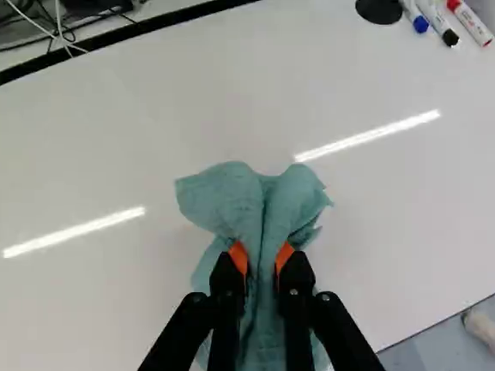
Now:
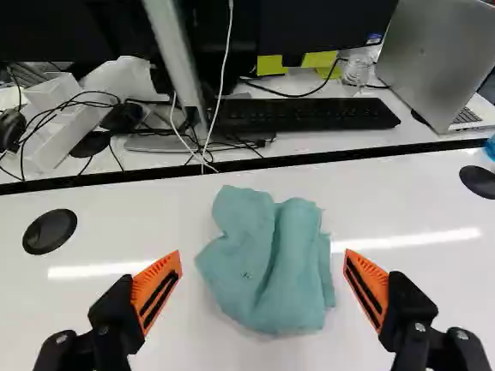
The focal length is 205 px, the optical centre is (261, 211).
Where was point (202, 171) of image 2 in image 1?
[71, 56]
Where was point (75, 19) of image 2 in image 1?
out of view
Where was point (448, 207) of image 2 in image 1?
[337, 40]
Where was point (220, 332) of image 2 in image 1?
[112, 194]
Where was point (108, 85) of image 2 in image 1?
out of view
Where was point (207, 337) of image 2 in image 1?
[101, 200]
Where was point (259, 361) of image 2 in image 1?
[150, 206]
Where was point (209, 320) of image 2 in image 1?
[101, 188]
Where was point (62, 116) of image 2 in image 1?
out of view
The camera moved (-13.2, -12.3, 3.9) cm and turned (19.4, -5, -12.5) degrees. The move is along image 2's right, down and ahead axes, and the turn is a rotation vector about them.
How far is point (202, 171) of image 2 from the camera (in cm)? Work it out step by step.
Same point in image 1: (71, 56)
Lens distortion: too large to triangulate
Depth by eye ≈ 43.0 cm
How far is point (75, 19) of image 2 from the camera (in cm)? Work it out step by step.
Same point in image 1: out of view, so can't triangulate
Depth by eye ≈ 31.4 cm
